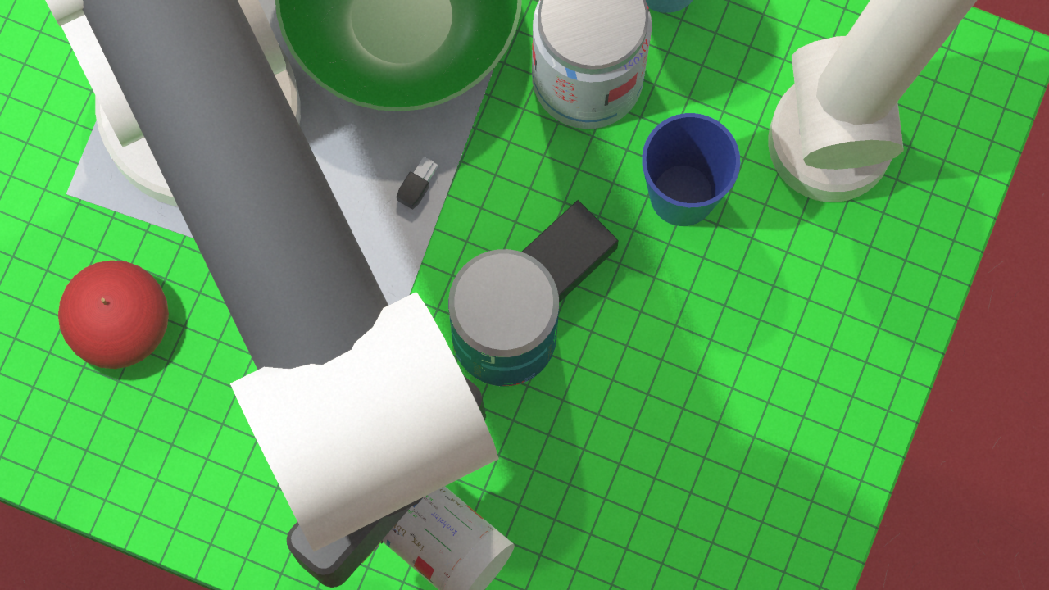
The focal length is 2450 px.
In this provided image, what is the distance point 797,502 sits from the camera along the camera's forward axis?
171.2cm

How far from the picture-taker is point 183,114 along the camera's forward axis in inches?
55.15

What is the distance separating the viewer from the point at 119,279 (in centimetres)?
167.9

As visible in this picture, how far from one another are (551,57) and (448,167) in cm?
14.4

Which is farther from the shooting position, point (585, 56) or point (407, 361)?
point (585, 56)

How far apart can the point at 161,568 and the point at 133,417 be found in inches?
4.24

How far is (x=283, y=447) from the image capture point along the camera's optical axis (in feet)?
4.460

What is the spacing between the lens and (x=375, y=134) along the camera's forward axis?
5.807ft

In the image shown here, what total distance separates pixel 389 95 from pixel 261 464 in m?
0.279

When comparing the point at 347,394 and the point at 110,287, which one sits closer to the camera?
the point at 347,394

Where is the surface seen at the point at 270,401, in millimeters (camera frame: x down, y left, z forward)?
(59, 142, 1372)

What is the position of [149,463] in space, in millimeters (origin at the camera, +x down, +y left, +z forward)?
(118, 263, 1716)

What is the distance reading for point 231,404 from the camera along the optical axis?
1726mm

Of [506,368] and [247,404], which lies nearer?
[247,404]

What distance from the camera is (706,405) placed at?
1.727 metres

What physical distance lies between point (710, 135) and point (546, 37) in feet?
0.463

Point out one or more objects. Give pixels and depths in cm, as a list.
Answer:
- jar (589, 58): 164.5 cm
- cup (689, 167): 176.3 cm

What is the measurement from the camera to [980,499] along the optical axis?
2665mm
